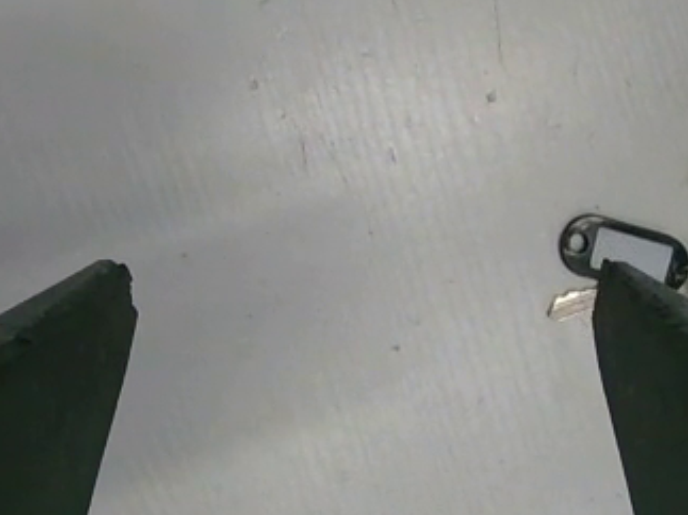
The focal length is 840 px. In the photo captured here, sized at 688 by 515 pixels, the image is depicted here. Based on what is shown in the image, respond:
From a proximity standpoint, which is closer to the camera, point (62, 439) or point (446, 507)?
point (62, 439)

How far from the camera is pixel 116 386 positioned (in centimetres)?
14.2

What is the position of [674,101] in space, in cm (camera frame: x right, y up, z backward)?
(11.6, 5.5, -28.6)

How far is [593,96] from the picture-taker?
11.01 inches

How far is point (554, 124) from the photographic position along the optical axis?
10.96 inches

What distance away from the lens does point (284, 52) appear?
25.7 centimetres

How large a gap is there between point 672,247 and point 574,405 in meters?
0.065

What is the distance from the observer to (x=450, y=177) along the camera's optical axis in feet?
0.898

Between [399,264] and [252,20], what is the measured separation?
0.299 ft

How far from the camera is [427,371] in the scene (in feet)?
0.926

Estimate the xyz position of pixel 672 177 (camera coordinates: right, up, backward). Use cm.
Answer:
(11.6, 2.8, -29.0)

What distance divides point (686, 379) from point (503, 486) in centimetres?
19.8

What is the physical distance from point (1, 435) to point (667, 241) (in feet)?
0.813

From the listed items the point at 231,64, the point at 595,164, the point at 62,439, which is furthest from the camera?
the point at 595,164

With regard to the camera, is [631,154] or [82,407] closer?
[82,407]

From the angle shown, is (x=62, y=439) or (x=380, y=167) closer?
(x=62, y=439)

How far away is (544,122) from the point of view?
0.911 ft

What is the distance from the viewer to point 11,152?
0.805ft

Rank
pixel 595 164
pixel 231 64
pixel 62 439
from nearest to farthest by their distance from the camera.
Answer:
pixel 62 439 < pixel 231 64 < pixel 595 164

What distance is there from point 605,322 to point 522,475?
0.539ft

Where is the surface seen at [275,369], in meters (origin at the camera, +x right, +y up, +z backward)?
(-0.022, -0.035, -0.271)

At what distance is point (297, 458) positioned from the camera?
277mm
